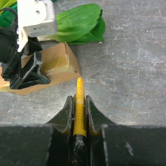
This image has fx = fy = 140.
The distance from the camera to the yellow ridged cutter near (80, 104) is 0.123 m.
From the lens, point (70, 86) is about 0.354 m away.
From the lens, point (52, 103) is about 0.357 m away.
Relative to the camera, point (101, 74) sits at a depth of 0.339 m.
